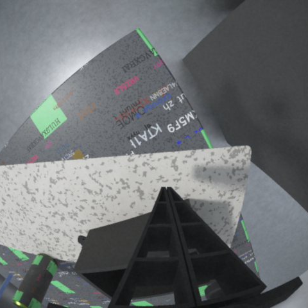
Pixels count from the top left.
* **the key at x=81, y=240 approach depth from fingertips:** 59 millimetres.
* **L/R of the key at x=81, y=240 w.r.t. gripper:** Left.
